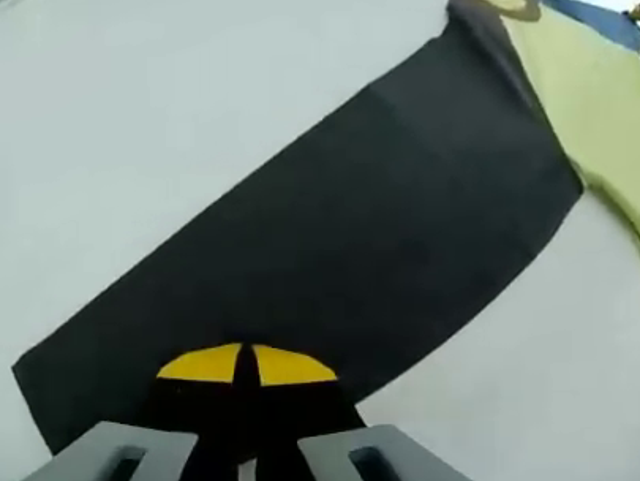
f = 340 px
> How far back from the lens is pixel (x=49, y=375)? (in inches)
4.4 in.
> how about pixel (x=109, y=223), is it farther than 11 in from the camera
No.
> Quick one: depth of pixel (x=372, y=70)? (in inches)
7.7 in.
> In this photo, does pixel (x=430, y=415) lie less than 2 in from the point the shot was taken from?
No.
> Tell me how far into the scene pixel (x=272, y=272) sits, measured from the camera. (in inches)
5.5 in.
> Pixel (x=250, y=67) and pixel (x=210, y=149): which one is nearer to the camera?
Pixel (x=210, y=149).
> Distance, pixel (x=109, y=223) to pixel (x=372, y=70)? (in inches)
7.2 in.
